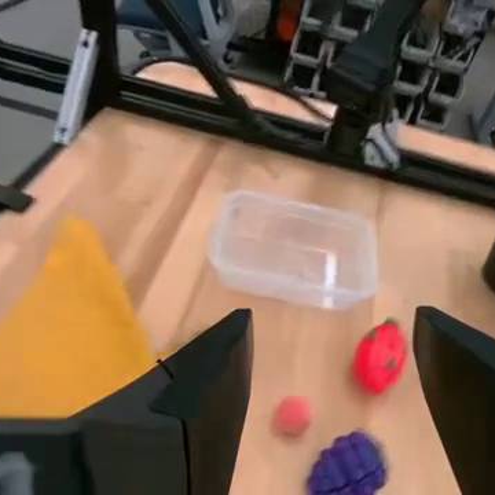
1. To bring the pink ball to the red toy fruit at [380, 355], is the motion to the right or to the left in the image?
right
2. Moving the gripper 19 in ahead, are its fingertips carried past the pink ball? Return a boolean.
true
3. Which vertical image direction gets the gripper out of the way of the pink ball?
up
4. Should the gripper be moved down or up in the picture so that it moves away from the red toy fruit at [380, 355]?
up
